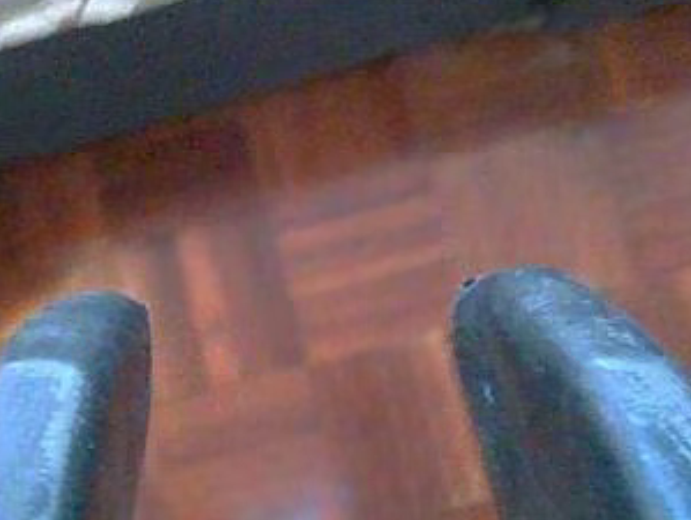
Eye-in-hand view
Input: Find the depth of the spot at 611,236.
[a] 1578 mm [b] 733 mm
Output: b
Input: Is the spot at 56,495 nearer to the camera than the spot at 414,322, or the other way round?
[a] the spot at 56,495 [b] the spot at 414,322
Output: a
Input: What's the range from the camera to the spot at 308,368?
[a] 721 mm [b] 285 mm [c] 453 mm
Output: a
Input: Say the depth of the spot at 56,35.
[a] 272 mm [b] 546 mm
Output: b
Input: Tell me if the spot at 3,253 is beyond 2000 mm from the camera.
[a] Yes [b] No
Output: b
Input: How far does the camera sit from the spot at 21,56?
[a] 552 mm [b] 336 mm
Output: a
